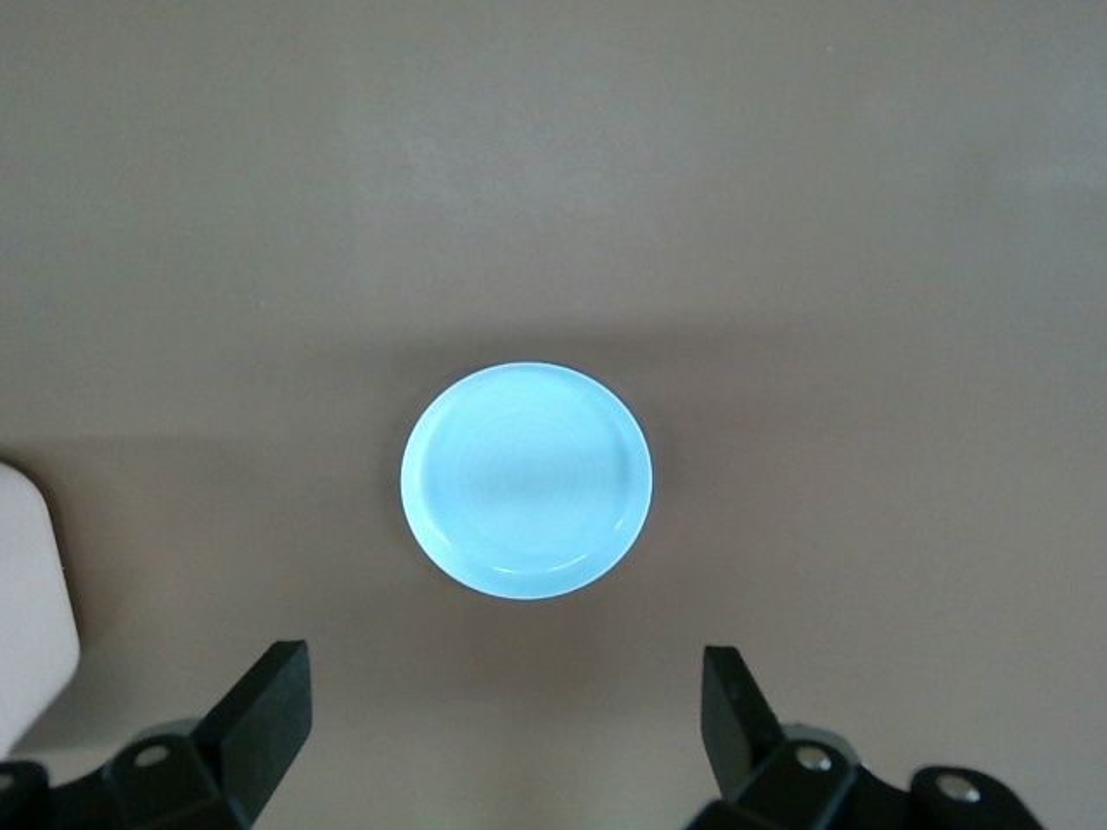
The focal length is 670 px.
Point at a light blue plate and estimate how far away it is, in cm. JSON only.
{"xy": [528, 474], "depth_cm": 51.1}
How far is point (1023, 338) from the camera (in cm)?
50.8
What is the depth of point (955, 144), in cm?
47.1
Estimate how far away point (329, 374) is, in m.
0.49
